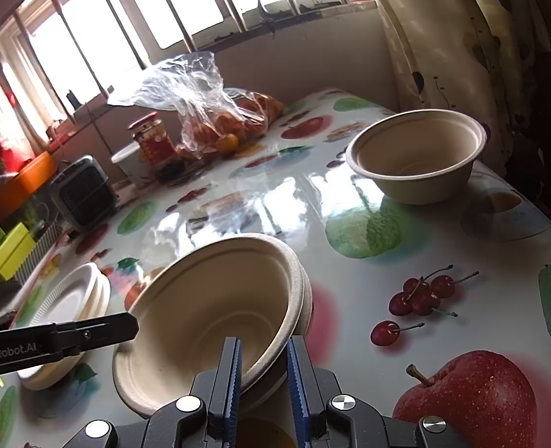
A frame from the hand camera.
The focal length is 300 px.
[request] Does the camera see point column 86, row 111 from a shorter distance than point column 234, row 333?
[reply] no
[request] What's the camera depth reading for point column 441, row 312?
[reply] approximately 16 cm
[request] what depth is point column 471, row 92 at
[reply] approximately 42 cm
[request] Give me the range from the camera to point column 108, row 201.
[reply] approximately 55 cm
